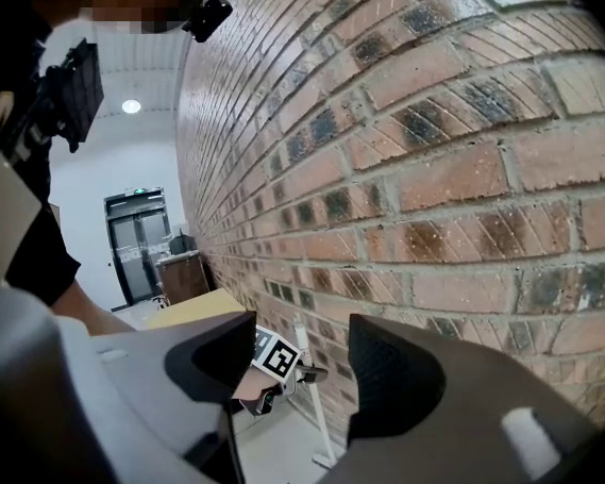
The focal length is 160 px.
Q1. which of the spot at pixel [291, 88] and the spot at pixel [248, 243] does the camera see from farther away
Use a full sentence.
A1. Of the spot at pixel [291, 88] and the spot at pixel [248, 243], the more distant from the viewpoint is the spot at pixel [248, 243].

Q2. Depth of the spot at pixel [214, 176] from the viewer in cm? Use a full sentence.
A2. The depth of the spot at pixel [214, 176] is 66.4 cm.

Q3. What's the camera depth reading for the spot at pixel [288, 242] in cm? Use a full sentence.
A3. The range from the camera to the spot at pixel [288, 242] is 33.5 cm.

